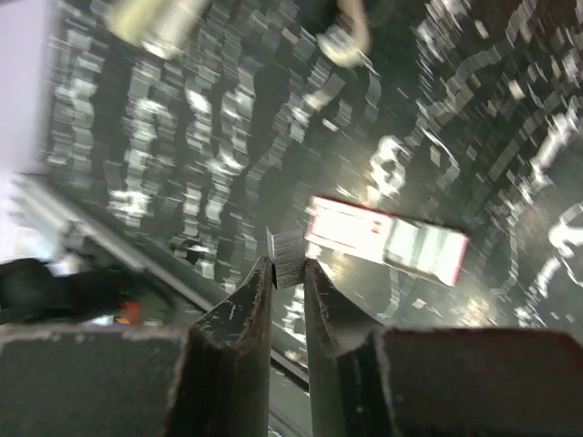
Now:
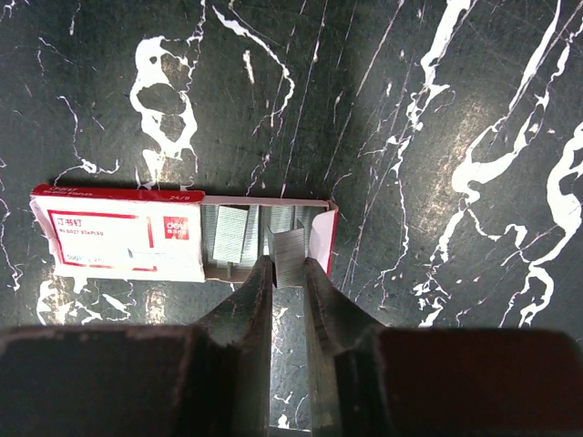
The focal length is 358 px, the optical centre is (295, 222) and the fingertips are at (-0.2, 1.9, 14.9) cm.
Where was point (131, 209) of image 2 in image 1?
[357, 213]
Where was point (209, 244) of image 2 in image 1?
[390, 241]
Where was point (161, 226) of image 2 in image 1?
[370, 224]
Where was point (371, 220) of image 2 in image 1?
[492, 254]
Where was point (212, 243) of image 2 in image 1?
[391, 241]
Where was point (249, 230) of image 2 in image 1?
[414, 239]
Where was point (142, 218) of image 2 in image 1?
[362, 218]
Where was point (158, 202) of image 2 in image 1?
[371, 212]
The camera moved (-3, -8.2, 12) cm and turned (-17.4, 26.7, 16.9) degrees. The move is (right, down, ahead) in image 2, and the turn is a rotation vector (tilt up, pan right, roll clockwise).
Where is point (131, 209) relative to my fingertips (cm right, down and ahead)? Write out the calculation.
Same point in image 1: (357, 213)
Lens distortion: small
Corrected for the turn = (357, 213) rotated by (17.4, -26.7, -16.9) degrees = (162, 104)
Shift in y = 104 - 209 = -105 px
Pixels from centre = 104 - 222 = -118 px
Depth = (focal length · move down - pixels from centre · move ahead) / shift = (358 · (-8.2) - (-118) · 12) / (-105) = (-2935.6 - (-1416)) / (-105) = -1519.6 / (-105) = 14.5 cm
Right of the camera = (x - centre x) · depth / focal length = (131 - 295) · 14.5 / 358 = -6.6 cm
Down from the camera = (y - centre y) · depth / focal length = (209 - 222) · 14.5 / 358 = -0.5 cm
Offset = (right, down, depth) - fingertips = (-6.6, -0.5, 14.5) - (-0.2, 1.9, 14.9) = (-6.4, -2.4, -0.4) cm
If I closed now, would that point be between the fingertips? no
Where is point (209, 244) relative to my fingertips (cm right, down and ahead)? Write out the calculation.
Same point in image 1: (390, 241)
Lens distortion: small
Corrected for the turn = (390, 241) rotated by (17.4, -26.7, -16.9) degrees = (206, 126)
Shift in y = 126 - 244 = -118 px
Pixels from centre = 126 - 222 = -96 px
Depth = (focal length · move down - pixels from centre · move ahead) / shift = (358 · (-8.2) - (-96) · 12) / (-118) = (-2935.6 - (-1152)) / (-118) = -1783.6 / (-118) = 15.1 cm
Right of the camera = (x - centre x) · depth / focal length = (209 - 295) · 15.1 / 358 = -3.6 cm
Down from the camera = (y - centre y) · depth / focal length = (244 - 222) · 15.1 / 358 = 0.9 cm
Offset = (right, down, depth) - fingertips = (-3.6, 0.9, 15.1) - (-0.2, 1.9, 14.9) = (-3.4, -1.0, 0.2) cm
If I closed now, would that point be between the fingertips? maybe
